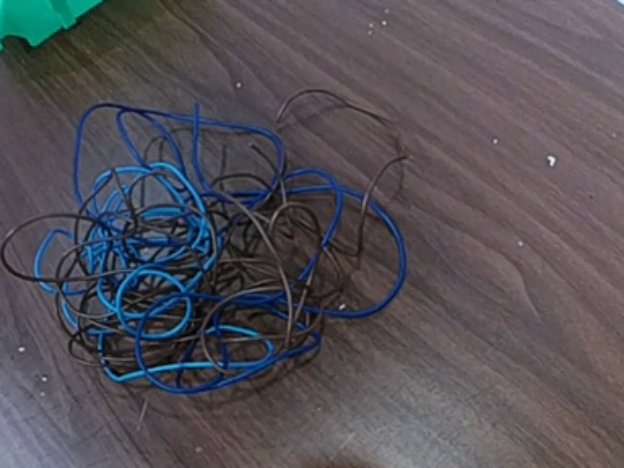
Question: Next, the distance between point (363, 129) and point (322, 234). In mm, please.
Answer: 66 mm

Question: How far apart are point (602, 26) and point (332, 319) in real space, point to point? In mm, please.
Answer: The distance is about 265 mm.

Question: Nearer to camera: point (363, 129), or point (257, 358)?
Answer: Point (257, 358) is the nearer one.

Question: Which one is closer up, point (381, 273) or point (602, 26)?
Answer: Pretty sure it's point (381, 273).

